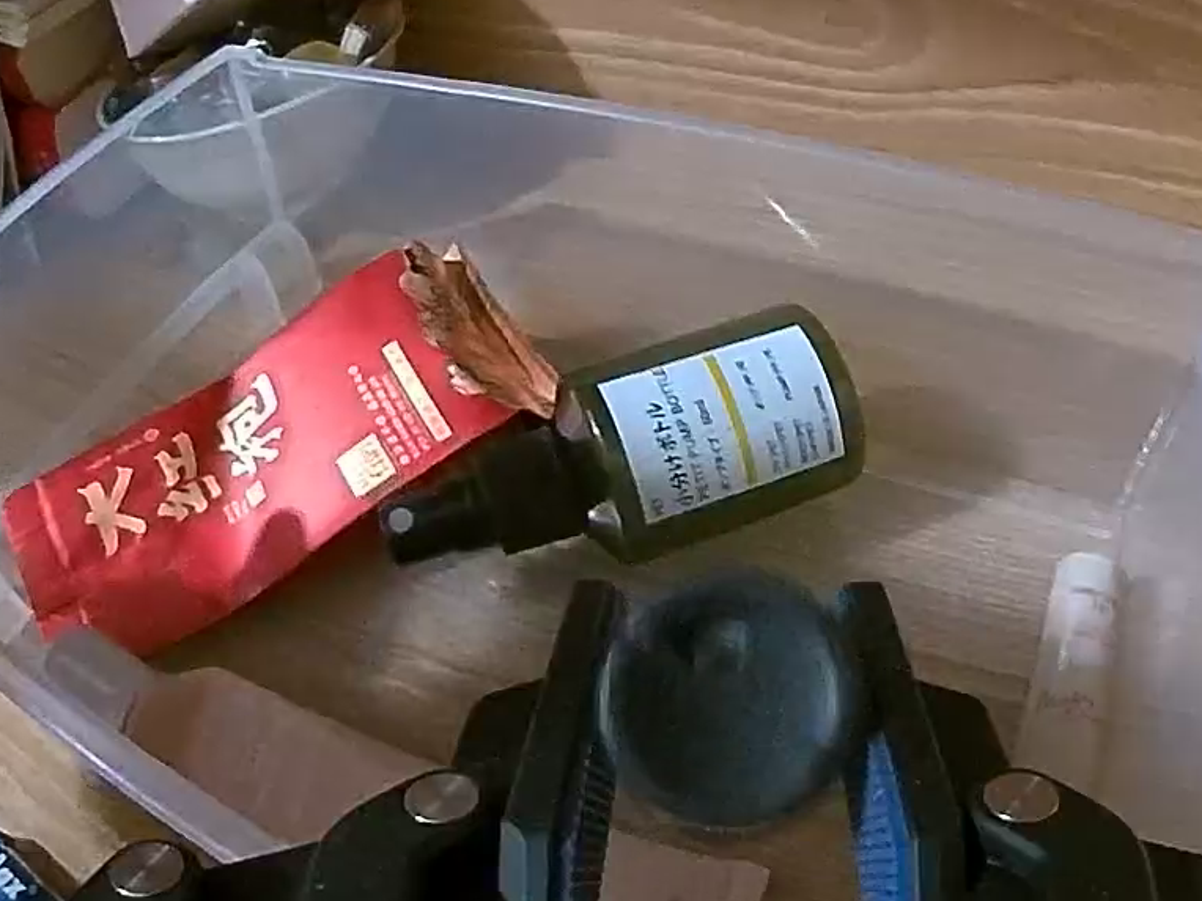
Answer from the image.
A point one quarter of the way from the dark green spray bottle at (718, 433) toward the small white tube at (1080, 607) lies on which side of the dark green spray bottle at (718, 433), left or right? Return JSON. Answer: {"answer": "right"}
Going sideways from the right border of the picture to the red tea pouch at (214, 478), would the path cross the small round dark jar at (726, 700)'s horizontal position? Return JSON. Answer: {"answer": "yes"}
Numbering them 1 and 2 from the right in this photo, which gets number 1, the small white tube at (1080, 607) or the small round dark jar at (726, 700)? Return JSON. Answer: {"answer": "the small white tube"}
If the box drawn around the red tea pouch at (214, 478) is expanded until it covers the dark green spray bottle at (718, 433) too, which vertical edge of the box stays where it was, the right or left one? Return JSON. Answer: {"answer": "left"}
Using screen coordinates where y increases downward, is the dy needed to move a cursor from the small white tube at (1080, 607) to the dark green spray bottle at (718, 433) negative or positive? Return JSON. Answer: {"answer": "negative"}
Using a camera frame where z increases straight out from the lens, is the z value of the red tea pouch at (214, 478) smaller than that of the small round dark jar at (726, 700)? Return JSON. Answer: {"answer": "no"}
